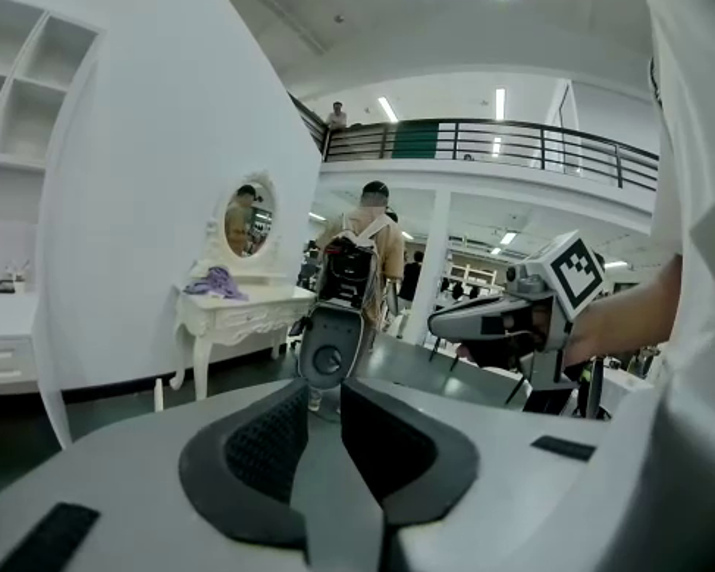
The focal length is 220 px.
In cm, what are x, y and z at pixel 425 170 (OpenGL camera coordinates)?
(112.6, 182.4, -327.6)

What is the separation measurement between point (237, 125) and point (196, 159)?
39.3 cm

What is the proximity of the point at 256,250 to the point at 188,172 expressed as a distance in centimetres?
76.9

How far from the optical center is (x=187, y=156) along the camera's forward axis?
0.932 m

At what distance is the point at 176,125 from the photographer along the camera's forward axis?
808 millimetres

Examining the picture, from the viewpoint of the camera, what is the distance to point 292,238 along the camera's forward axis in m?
1.937

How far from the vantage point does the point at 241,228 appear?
1427 millimetres

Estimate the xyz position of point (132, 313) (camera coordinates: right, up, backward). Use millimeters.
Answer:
(-1272, -184, -889)

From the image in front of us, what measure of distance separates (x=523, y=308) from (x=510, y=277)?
2.37 inches

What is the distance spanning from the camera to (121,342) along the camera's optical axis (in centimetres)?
84.5

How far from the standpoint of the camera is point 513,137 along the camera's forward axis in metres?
2.807

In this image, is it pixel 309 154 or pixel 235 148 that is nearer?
pixel 235 148

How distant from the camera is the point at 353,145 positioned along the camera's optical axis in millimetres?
3986

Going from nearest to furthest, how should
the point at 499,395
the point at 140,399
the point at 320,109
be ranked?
the point at 140,399 → the point at 499,395 → the point at 320,109

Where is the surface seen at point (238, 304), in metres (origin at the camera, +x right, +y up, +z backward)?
(-0.636, -0.107, -1.085)

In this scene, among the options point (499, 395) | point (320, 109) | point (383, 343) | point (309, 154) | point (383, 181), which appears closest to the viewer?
point (309, 154)

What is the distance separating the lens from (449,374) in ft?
8.688

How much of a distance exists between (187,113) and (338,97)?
16.301 ft

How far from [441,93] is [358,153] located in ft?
7.662

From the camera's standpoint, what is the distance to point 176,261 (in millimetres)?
1072

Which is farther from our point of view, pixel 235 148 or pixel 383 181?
pixel 383 181

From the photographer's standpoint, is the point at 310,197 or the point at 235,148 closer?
the point at 235,148

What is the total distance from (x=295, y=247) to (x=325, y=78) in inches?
185.87
